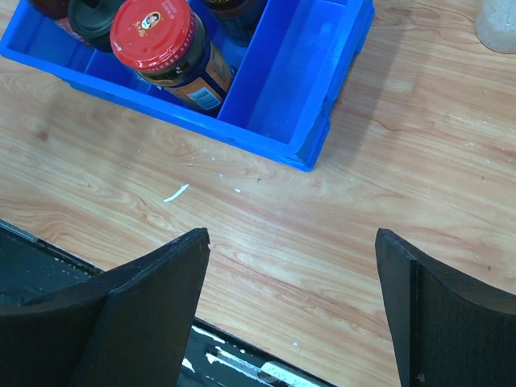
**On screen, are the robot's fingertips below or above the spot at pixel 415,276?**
above

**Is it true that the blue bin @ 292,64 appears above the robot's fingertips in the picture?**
yes

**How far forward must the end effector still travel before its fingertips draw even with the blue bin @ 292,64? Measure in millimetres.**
about 266 mm

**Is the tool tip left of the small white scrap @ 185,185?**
no

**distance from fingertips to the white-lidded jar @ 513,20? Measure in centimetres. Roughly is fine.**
about 28 cm

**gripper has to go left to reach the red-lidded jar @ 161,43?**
yes

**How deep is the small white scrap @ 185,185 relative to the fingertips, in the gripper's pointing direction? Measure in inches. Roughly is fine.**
about 7 in

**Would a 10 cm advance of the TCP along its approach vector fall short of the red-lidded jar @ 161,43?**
yes

